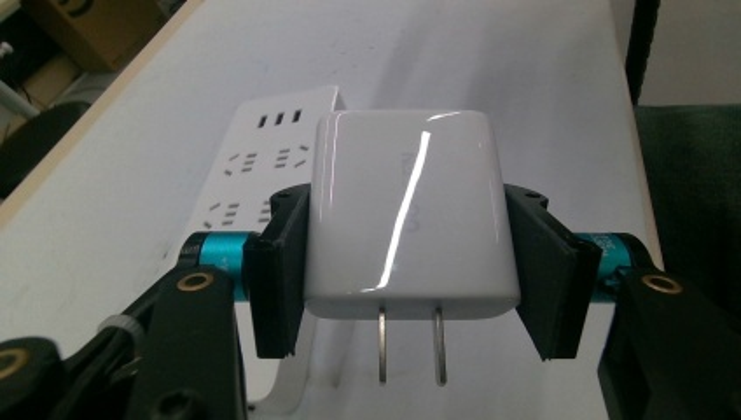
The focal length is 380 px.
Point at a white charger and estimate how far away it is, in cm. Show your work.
Pixel: (409, 258)
Opposite edges: (308, 247), (511, 247)
Size in pixels = 511 - 308 = 203 px
True size ~ 4.8 cm
Distance = focal length * true size / size in pixels = 380 * 4.8 / 203 = 9.0 cm
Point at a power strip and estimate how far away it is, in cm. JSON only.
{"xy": [263, 163], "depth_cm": 25.0}
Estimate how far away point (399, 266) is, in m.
0.087
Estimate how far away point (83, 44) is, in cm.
212.5
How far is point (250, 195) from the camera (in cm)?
23.6
